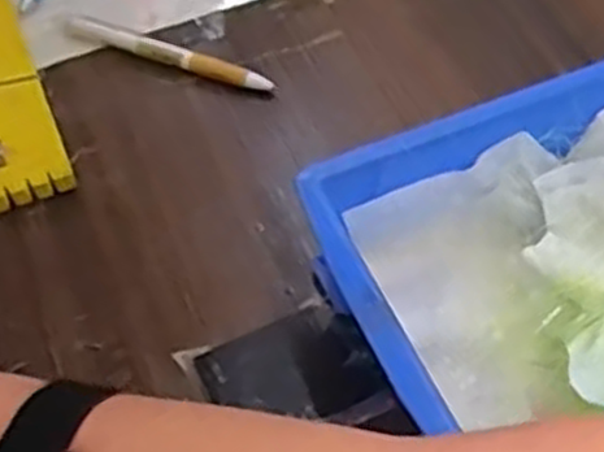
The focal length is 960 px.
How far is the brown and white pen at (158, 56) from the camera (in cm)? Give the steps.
Opposite edges: (66, 22), (275, 89)
Real size across the view: about 13.4 cm
Apparent size = sqrt((275 - 66)^2 + (89 - 22)^2) = 219 px
Distance = focal length * real size / apparent size = 960 * 13.4 / 219 = 58.7 cm
